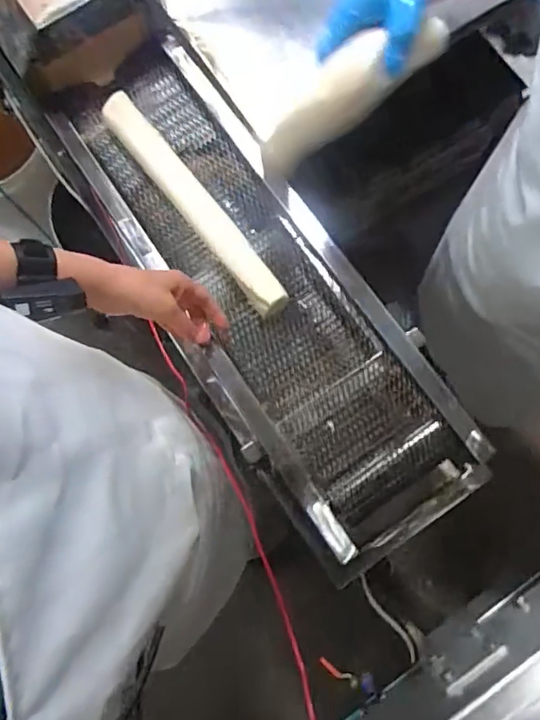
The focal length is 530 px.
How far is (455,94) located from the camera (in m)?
1.169

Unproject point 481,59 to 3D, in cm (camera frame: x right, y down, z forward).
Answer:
(45.5, -64.7, 114.3)

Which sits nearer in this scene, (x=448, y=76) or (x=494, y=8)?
(x=494, y=8)

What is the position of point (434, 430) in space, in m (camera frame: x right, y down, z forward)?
(0.203, 0.087, 0.653)

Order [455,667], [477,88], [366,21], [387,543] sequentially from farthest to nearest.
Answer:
1. [477,88]
2. [387,543]
3. [455,667]
4. [366,21]

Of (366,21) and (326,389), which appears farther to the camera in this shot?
(326,389)

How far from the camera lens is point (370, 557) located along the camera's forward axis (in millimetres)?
755

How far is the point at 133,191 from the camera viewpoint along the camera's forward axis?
749mm

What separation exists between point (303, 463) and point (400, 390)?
0.153 metres

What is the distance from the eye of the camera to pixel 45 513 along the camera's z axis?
0.262 meters

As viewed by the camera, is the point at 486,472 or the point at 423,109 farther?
the point at 423,109

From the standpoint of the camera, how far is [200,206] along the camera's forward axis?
71.6 centimetres

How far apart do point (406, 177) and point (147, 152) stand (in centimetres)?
70.0

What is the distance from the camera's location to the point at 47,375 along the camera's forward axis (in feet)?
0.995

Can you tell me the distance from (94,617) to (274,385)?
426 millimetres

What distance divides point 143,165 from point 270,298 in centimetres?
27.8

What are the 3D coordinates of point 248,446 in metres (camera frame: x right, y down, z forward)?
(-0.027, 0.109, 0.669)

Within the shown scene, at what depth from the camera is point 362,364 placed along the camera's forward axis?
67.8cm

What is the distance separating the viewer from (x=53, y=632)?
0.815ft

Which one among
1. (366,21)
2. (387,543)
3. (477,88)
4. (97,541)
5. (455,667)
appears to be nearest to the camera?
(97,541)

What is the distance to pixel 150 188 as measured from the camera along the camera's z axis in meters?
0.748

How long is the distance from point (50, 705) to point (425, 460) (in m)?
0.514

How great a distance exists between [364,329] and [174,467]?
0.361 metres
